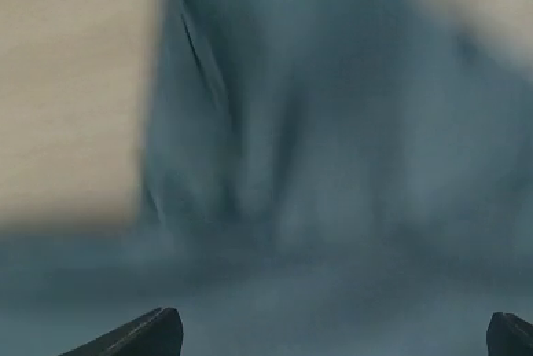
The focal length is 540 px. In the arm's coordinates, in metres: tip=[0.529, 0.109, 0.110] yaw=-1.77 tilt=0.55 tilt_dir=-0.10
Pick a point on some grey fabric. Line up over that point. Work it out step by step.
Grey fabric: pixel (367, 186)
Spot straight below the gripper: (345, 237)
Gap right in the picture ≈ 0.009 m
Gap up in the picture ≈ 0.022 m
Picture right, in the arm's axes = (cos(yaw), sin(yaw)) = (cos(-1.77), sin(-1.77)) = (-0.198, -0.980)
Picture up, in the arm's axes = (-sin(yaw), cos(yaw)) = (0.980, -0.198)
Move = gap right × picture right + gap up × picture up = 0.009 × (-0.198, -0.980) + 0.022 × (0.980, -0.198) = (0.020, -0.013) m
Target = tip + move = (0.529, 0.109) + (0.020, -0.013) = (0.549, 0.096) m
Length of the move = √(0.020² + (-0.013)²) = 0.024 m
Lined up before moving (within 0.02 m)? 0.024 ≥ 0.02, so no
